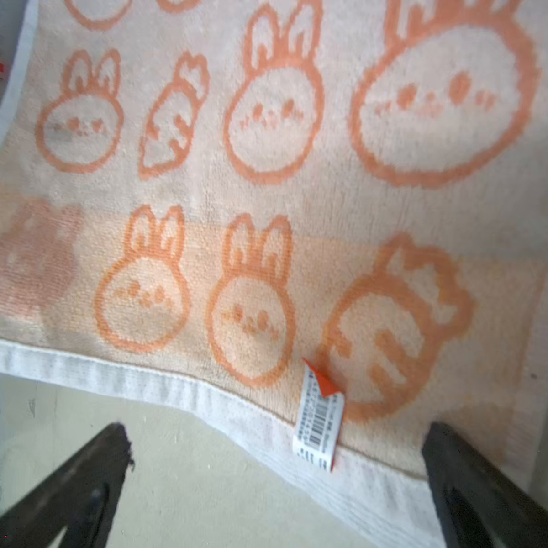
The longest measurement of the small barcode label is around 1.3 inches.
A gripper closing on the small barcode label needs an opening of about 0.7 inches.
